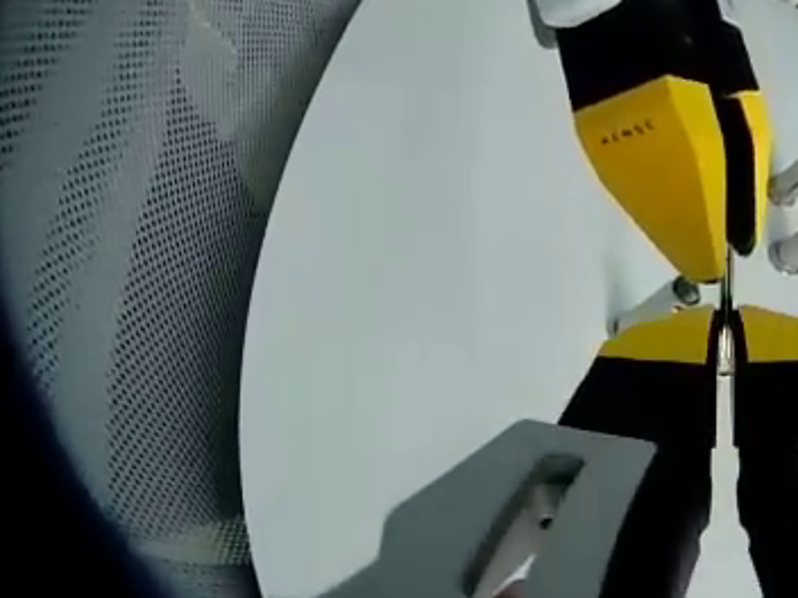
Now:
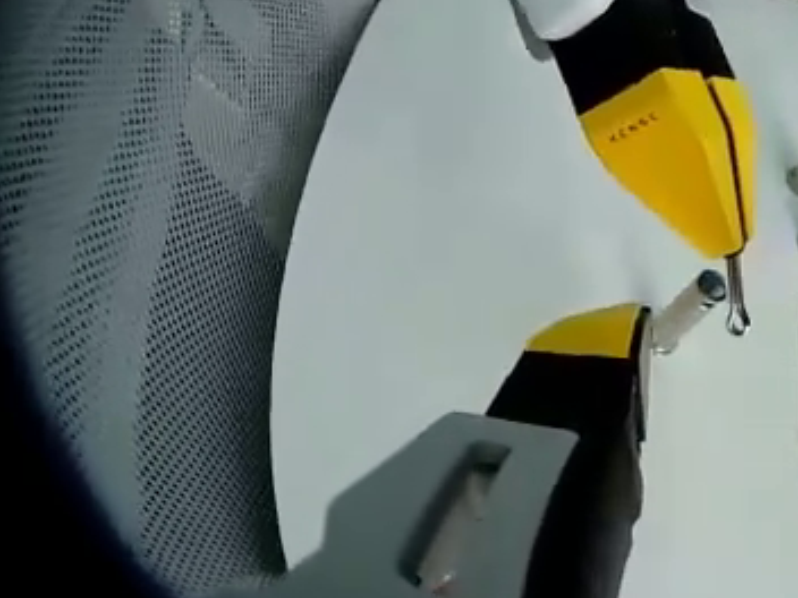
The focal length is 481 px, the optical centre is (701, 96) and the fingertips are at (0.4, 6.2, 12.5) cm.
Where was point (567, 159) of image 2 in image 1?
[556, 155]
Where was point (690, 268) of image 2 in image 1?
[663, 272]
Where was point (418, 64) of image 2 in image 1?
[419, 31]
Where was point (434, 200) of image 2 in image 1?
[422, 179]
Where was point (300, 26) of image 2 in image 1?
out of view
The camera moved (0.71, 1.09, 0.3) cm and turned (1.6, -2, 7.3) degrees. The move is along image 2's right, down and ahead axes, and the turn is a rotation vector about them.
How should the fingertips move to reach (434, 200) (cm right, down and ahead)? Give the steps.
In image 1: (422, 179)
Lens distortion: large, but it has little effect on this depth
Corrected for the turn = (422, 179) rotated by (-1.6, 2, -7.3) degrees = (456, 225)
Disparity in y = 225 - 200 = 25 px
Pixels from centre = 225 - 96 = 129 px
Depth = (focal length * move down - pixels from centre * move ahead) / disparity = (481 * 1.09 - 129 * 0.3) / 25 = (524.29 - 38.7) / 25 = 485.59 / 25 = 19.4 cm
Right of the camera ~ -12.4 cm
Down from the camera ~ 4.8 cm
Offset = (right, down, depth) - fingertips = (-12.4, 4.8, 19.4) - (0.4, 6.2, 12.5) = (-12.8, -1.4, 6.9) cm
Between the fingers? no
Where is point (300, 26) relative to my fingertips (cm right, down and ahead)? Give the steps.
In image 1: out of view, so can't triangulate
Depth ~ 20.4 cm
Right of the camera ~ -23.3 cm
Down from the camera ~ -4.1 cm
Offset = (right, down, depth) - fingertips = (-23.3, -4.1, 20.4) - (0.4, 6.2, 12.5) = (-23.7, -10.3, 7.9) cm
Between the fingers? no
